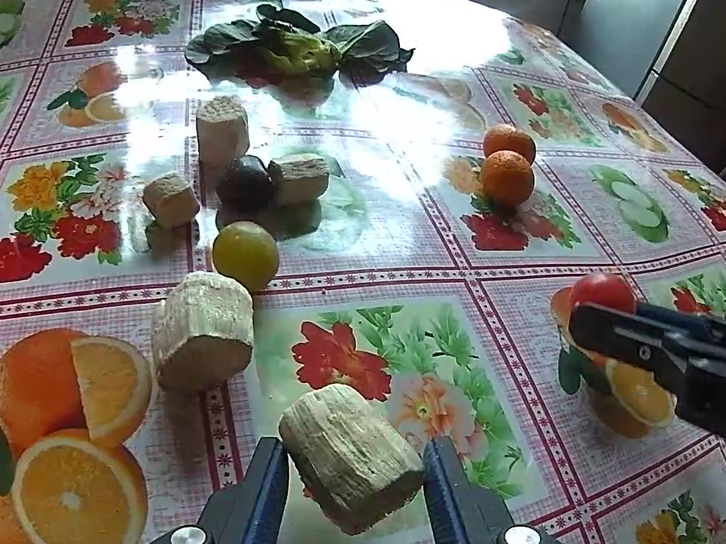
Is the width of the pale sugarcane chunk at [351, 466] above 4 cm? no
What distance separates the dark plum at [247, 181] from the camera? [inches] roughly 7.8 in
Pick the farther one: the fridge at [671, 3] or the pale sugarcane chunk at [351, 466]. the fridge
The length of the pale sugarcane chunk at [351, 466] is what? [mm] roughly 38 mm
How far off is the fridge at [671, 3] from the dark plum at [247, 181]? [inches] roughly 60.9 in
